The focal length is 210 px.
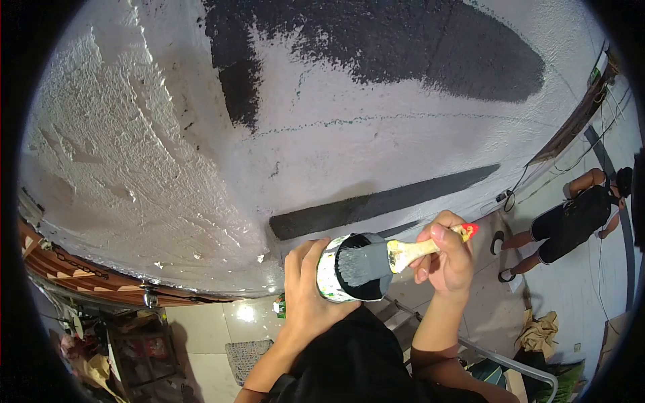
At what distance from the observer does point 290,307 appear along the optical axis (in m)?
0.251

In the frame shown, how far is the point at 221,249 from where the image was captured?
26.9cm

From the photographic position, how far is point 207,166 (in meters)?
0.130

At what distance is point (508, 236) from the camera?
1.685 metres

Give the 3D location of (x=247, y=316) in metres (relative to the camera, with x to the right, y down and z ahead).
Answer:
(-0.589, 0.835, 1.188)

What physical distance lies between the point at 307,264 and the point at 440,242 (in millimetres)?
156

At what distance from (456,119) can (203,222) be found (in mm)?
338

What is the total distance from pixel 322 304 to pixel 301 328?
48 mm

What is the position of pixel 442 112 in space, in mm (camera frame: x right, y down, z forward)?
(138, -106, 215)

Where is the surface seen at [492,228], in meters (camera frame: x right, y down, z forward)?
(1.873, 0.359, 1.847)

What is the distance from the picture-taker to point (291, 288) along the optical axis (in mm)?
256

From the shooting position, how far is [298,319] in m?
0.240

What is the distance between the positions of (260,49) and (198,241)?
23.0 cm

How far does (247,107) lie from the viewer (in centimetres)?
14.7

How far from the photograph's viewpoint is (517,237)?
1.693m

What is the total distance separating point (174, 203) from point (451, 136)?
353mm

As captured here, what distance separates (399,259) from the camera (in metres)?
0.205
